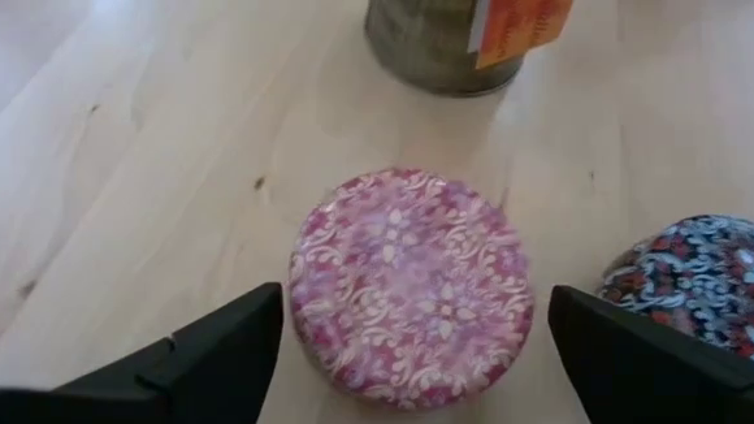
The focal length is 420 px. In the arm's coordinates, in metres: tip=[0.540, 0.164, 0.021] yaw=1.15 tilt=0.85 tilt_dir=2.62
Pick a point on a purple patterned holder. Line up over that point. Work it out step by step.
Purple patterned holder: at (709, 281)
Spot straight below the gripper: (423, 306)
Gap right in the image ~ 0.075 m
Gap up in the image ~ 0.006 m
Image right, in the arm's axes = (cos(yaw), sin(yaw)) = (cos(1.15), sin(1.15)) = (0.408, 0.913)
Image up, in the arm's axes = (-sin(yaw), cos(yaw)) = (-0.913, 0.408)
Move = gap right * image right + gap up * image up = 0.075 * (0.408, 0.913) + 0.006 * (-0.913, 0.408) = (0.025, 0.071) m
Goal = tip + move = (0.540, 0.164) + (0.025, 0.071) = (0.565, 0.235) m
Length of the move = sqrt(0.025**2 + 0.071**2) = 0.075 m
Lined up before moving (within 0.02 m)? 0.075 >= 0.02, so no
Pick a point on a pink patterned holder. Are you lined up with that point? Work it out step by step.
Pink patterned holder: at (410, 281)
Spot straight below the gripper: (423, 306)
Gap right in the image ~ -0.005 m
Gap up in the image ~ 0.002 m
Image right, in the arm's axes = (cos(yaw), sin(yaw)) = (cos(1.15), sin(1.15)) = (0.408, 0.913)
Image up, in the arm's axes = (-sin(yaw), cos(yaw)) = (-0.913, 0.408)
Move = gap right * image right + gap up * image up = -0.005 * (0.408, 0.913) + 0.002 * (-0.913, 0.408) = (-0.004, -0.004) m
Goal = tip + move = (0.540, 0.164) + (-0.004, -0.004) = (0.536, 0.160) m
Length of the move = sqrt((-0.004)**2 + (-0.004)**2) = 0.006 m
Lined up (within 0.02 m)? 0.006 < 0.02, so yes
